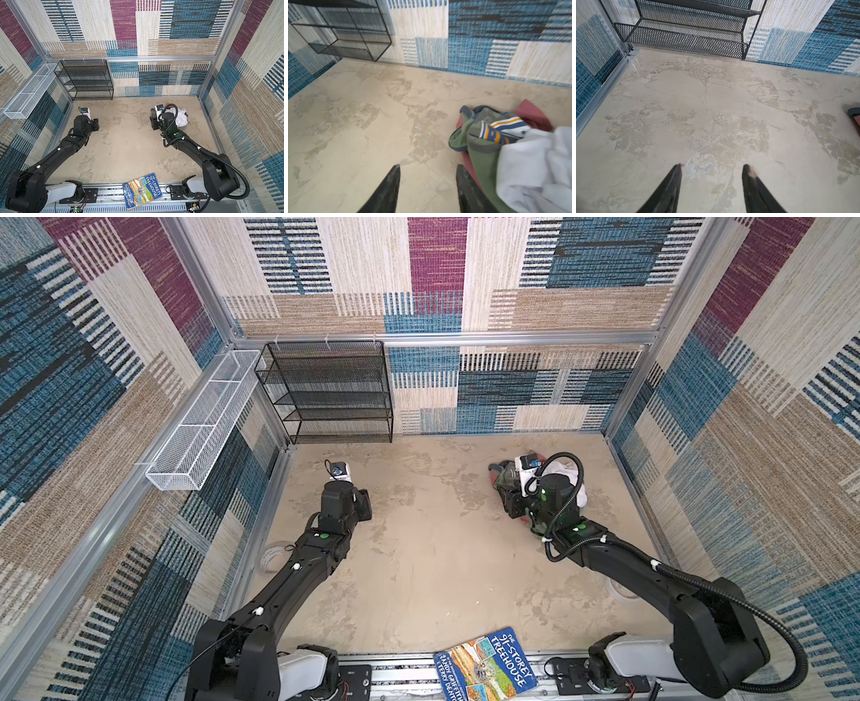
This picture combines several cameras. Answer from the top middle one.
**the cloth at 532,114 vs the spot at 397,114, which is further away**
spot at 397,114

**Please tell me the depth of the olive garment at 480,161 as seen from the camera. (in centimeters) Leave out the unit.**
17.8

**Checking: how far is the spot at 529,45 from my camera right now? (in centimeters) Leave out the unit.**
34.4

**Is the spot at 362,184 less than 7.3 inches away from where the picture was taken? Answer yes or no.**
no

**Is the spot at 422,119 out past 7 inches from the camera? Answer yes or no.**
yes

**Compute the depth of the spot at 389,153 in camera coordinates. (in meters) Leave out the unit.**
0.298

